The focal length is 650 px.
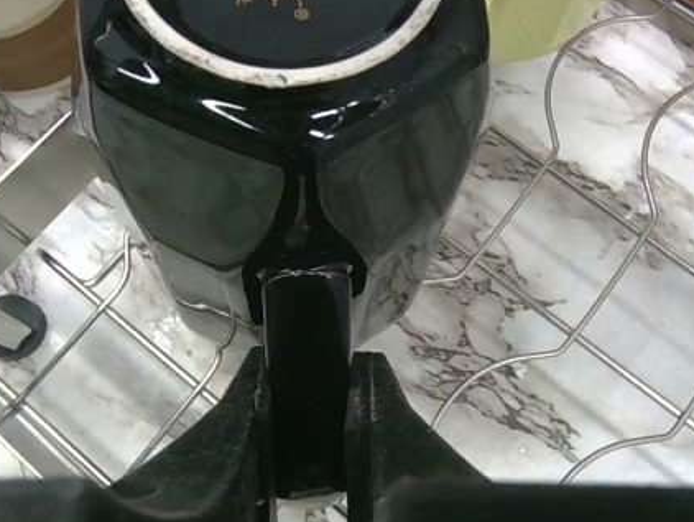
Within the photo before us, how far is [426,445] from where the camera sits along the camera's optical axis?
0.290 ft

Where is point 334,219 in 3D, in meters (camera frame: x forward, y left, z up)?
(0.106, 0.002, 0.007)

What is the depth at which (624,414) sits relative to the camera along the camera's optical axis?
23.1 centimetres

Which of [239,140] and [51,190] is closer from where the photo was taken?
[239,140]

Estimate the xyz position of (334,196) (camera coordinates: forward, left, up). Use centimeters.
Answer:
(10.2, 0.2, 1.0)

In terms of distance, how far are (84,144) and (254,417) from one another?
122 mm

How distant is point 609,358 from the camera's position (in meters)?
0.236

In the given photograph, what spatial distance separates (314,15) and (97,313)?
0.178 m

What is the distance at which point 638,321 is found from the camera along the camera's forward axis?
0.793 ft

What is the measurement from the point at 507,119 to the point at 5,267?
0.193m

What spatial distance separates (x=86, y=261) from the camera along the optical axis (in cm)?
24.4

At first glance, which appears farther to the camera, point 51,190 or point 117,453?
point 117,453

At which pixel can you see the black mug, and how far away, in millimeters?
(290, 66), 89 millimeters

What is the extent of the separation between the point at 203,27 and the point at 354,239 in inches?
1.65

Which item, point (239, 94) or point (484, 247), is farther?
point (484, 247)

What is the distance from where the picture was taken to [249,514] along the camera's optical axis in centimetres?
7.3

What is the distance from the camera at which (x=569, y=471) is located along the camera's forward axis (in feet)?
0.735

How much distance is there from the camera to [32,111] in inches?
10.41
